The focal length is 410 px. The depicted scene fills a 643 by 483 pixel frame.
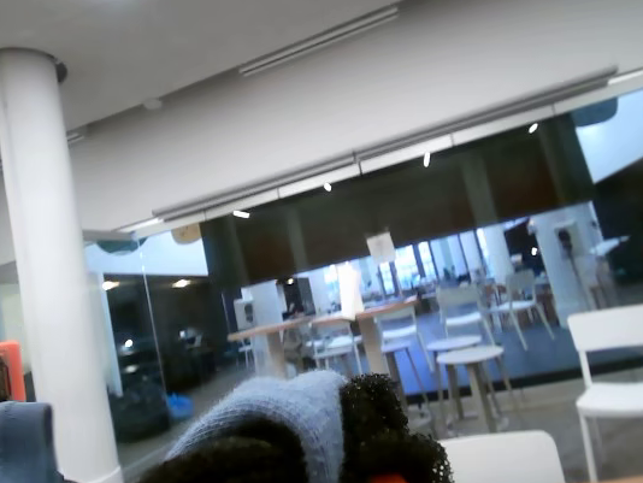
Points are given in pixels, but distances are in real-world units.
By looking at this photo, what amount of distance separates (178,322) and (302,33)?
2490 mm

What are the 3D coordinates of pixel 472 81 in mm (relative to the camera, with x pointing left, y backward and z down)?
(-978, -2759, -1038)

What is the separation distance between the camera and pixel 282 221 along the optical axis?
3.334 meters

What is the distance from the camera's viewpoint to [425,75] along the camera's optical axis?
9.202ft

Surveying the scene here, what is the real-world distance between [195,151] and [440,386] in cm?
243.9

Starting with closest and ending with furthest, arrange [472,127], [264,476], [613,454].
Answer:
1. [264,476]
2. [613,454]
3. [472,127]

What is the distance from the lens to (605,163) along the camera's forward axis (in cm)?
296.5

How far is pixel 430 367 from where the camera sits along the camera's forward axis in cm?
283.5

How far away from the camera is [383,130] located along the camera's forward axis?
2.849 meters

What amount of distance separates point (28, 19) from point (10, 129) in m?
0.588

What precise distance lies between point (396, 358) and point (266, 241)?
4.482 feet

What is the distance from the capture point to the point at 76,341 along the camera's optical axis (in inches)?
88.12

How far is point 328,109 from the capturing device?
2906mm

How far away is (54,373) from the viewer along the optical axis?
214.7cm

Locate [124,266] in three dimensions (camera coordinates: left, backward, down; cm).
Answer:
(162.6, -329.4, 20.9)

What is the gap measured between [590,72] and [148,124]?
3.043 metres

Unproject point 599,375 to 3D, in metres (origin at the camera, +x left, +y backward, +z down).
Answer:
(-1.782, -2.707, 0.861)

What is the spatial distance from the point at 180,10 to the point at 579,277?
10.242 feet

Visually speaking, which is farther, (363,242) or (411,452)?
(363,242)

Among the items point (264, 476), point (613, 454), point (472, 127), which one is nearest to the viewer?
point (264, 476)

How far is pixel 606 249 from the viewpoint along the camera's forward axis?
9.747 ft

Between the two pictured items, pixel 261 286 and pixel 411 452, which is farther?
pixel 261 286
